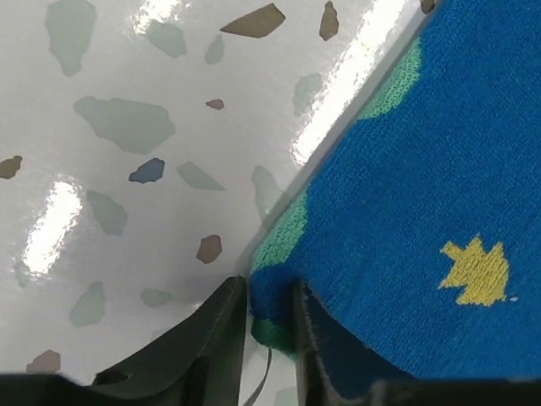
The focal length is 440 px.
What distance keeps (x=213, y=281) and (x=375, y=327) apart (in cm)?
6.3

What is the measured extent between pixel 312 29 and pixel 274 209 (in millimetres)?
57

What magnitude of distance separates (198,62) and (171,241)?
5.6 cm

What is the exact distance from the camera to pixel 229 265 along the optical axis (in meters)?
0.149

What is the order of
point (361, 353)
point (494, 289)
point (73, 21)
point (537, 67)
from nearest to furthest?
point (361, 353) < point (73, 21) < point (537, 67) < point (494, 289)

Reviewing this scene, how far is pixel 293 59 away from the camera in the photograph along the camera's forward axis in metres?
0.133

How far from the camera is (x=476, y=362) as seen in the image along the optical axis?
0.175 m

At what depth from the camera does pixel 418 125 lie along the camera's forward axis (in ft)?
0.472

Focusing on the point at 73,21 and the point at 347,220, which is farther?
the point at 347,220

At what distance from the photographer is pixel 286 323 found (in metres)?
0.100

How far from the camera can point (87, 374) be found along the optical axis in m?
0.150

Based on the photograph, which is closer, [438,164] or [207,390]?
[207,390]

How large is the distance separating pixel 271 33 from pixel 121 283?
91 mm

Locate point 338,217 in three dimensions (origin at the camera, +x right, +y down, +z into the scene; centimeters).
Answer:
(2.3, 0.5, 14.7)

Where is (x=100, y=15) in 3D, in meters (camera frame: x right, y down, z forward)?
(-0.045, -0.050, 0.120)

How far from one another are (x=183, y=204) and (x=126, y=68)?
0.043 m

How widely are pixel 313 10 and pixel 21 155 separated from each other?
93 mm

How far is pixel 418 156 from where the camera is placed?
0.147m

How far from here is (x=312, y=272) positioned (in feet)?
0.494

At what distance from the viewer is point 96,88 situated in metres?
0.125

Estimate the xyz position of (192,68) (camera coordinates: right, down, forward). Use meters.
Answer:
(-0.022, -0.039, 0.129)

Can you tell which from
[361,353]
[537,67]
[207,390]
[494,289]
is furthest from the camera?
[494,289]

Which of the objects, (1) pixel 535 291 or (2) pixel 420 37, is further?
(1) pixel 535 291
